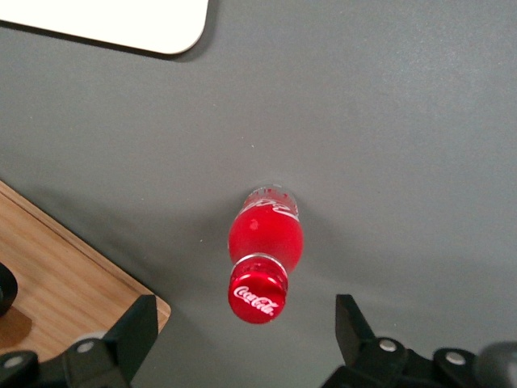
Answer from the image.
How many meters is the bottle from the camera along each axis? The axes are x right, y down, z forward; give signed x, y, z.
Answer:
(0.003, 0.024, 0.189)
